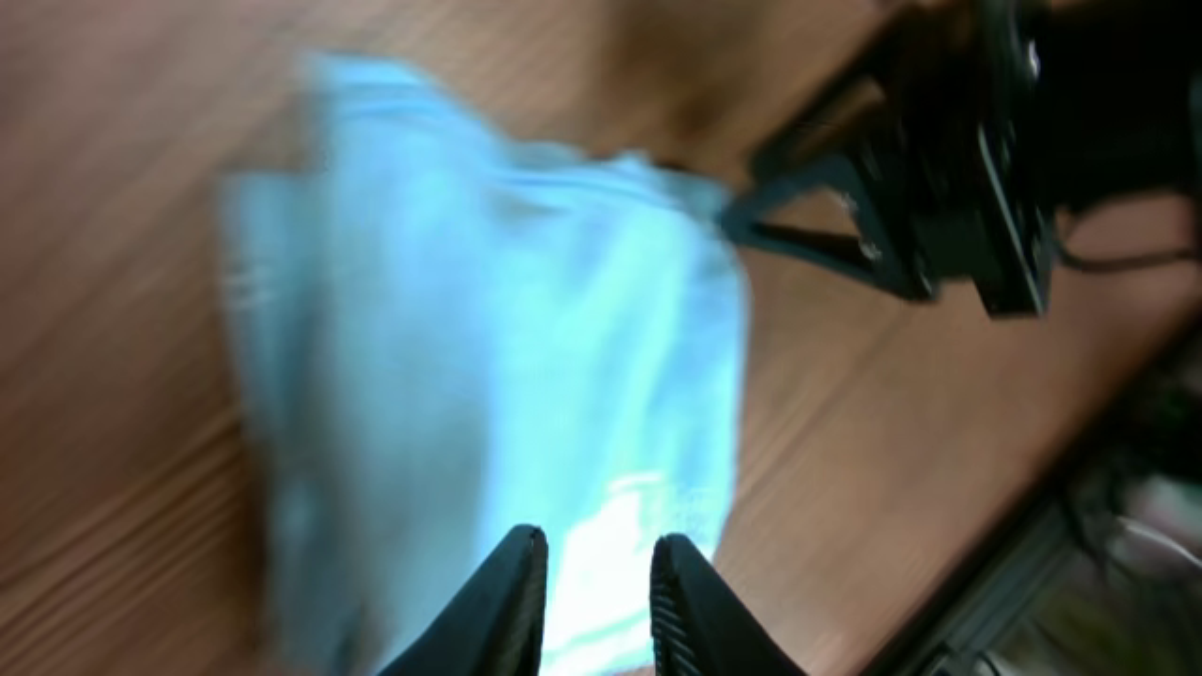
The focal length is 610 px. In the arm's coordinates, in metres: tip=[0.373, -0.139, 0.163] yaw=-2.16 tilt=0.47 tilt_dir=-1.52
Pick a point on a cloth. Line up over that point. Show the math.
Cloth: at (485, 299)
Where the gripper would land: (448, 356)
Gap right in the picture ≈ 0.015 m
Gap up in the picture ≈ 0.022 m
Picture right, in the arm's axes = (cos(yaw), sin(yaw)) = (cos(-2.16), sin(-2.16)) = (-0.556, -0.831)
Picture up, in the arm's axes = (-sin(yaw), cos(yaw)) = (0.831, -0.556)
Move = gap right · picture right + gap up · picture up = 0.015 · (-0.556, -0.831) + 0.022 · (0.831, -0.556) = (0.010, -0.025) m
Goal = tip + move = (0.373, -0.139) + (0.010, -0.025) = (0.383, -0.164) m
Distance to move = √(0.010² + (-0.025)²) = 0.027 m
Lined up already (within 0.02 m)? 0.027 ≥ 0.02, so no
